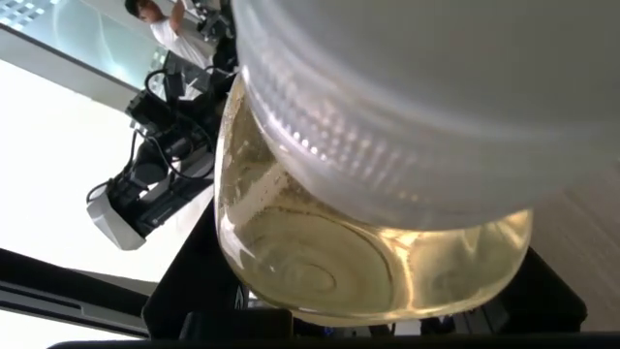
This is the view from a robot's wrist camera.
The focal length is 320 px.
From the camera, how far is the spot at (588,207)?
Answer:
34.4cm
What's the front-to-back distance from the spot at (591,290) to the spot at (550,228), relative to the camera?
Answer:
4.8cm
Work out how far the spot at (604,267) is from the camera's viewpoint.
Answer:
31.6cm
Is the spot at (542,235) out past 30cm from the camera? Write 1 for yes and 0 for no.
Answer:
1
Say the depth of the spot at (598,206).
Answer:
33.8cm
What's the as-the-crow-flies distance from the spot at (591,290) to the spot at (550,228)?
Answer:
7.2cm
